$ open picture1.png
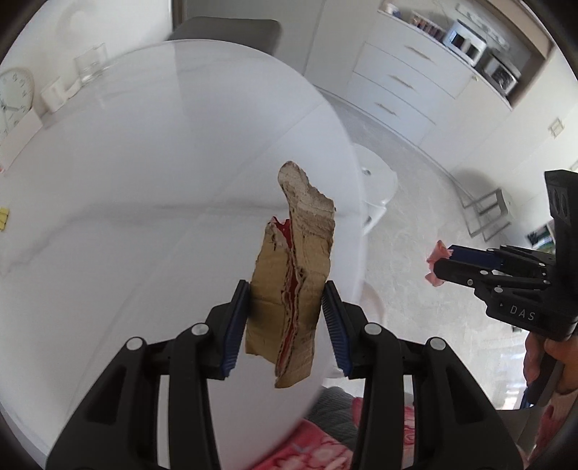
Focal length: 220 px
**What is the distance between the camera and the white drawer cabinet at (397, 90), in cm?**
130.8

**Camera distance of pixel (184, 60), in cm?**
43.1

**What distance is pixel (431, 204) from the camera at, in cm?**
140.2

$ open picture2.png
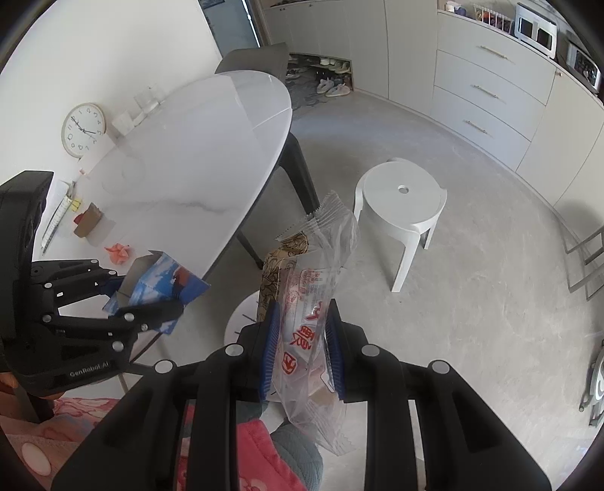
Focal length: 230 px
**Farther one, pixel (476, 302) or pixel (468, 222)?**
pixel (468, 222)

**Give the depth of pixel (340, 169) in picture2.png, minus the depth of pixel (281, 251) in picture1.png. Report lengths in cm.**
126.9

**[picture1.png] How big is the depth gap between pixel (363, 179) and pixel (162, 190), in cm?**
49.7

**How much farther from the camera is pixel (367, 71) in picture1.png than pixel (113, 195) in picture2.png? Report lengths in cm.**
83.8

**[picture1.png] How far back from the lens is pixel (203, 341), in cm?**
6.9

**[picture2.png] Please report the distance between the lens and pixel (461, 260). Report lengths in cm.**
95.2

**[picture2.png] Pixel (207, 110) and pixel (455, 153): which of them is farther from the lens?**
pixel (455, 153)

